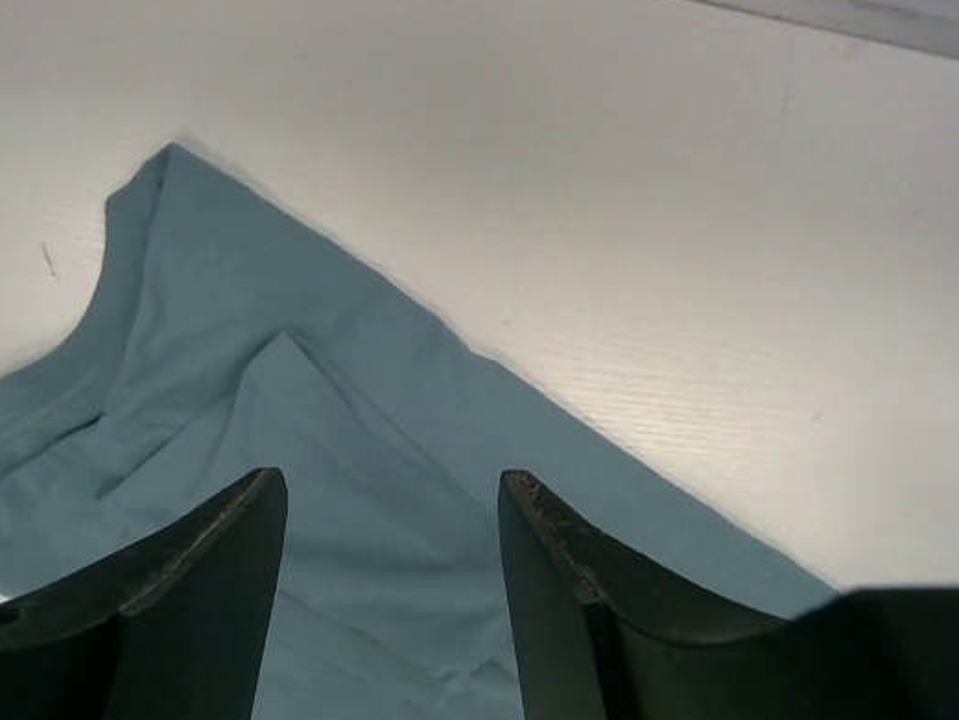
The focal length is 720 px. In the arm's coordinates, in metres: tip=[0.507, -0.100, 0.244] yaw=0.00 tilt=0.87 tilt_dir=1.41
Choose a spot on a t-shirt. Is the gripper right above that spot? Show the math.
T-shirt: at (205, 316)
Where the gripper would land: (329, 423)
Offset right in the image ~ -0.062 m
Offset up in the image ~ 0.053 m
Image right, in the arm's axes = (cos(yaw), sin(yaw)) = (cos(0.00), sin(0.00)) = (1.000, 0.000)
Image up, in the arm's axes = (-sin(yaw), cos(yaw)) = (0.000, 1.000)
Move = offset right * image right + offset up * image up = -0.062 * (1.000, 0.000) + 0.053 * (0.000, 1.000) = (-0.062, 0.053) m
New position = tip + move = (0.507, -0.100) + (-0.062, 0.053) = (0.445, -0.047) m
Distance to move = sqrt((-0.062)**2 + 0.053**2) = 0.082 m
Lined up (within 0.02 m)? 0.082 >= 0.02, so no
